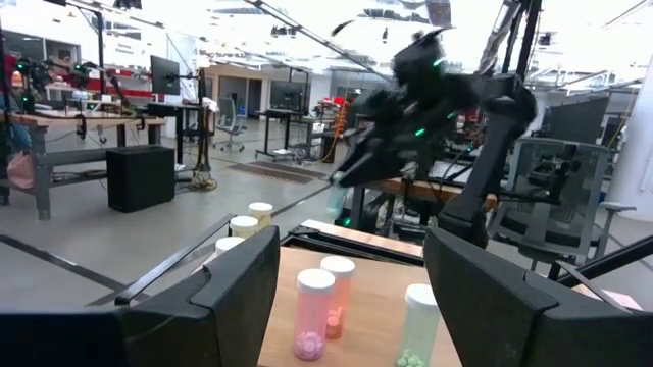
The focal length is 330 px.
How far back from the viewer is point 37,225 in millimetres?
2654

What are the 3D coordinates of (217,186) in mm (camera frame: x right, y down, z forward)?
(-1434, 0, 4273)

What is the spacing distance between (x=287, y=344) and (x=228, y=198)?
3794 millimetres

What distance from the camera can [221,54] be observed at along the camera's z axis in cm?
528.5

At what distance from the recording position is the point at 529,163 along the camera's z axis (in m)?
1.602

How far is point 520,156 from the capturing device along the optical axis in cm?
161.5

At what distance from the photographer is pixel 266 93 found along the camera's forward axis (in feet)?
18.401

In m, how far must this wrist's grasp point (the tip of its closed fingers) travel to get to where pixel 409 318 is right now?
0.139

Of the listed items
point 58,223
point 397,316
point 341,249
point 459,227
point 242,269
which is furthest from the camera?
point 58,223

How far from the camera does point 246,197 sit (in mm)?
3981

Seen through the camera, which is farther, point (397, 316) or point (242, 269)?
point (397, 316)

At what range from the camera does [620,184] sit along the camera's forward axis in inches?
146.90

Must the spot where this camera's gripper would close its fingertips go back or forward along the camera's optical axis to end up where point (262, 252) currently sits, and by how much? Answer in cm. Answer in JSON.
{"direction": "back", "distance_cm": 2.6}

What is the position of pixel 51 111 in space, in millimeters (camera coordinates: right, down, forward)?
(-2488, -669, 2932)

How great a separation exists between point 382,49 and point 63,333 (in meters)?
5.479

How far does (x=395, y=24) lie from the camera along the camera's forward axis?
4.881 m

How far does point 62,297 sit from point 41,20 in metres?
3.897

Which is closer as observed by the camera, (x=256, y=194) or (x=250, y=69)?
(x=256, y=194)

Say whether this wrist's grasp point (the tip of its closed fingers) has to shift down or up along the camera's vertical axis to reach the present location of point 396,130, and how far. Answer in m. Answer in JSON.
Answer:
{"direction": "up", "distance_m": 0.090}

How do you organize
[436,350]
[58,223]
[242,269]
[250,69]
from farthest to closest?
[250,69] → [58,223] → [436,350] → [242,269]

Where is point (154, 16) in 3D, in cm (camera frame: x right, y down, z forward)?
(-246.3, -239.7, 462.8)

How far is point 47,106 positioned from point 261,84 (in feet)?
10.264

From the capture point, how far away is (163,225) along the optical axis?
293.7 cm

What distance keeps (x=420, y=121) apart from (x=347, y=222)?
1622mm

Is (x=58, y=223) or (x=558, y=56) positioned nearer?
(x=58, y=223)

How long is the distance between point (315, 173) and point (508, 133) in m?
4.945

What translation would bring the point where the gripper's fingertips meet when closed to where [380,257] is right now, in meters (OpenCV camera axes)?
(0.104, 0.139, 0.624)
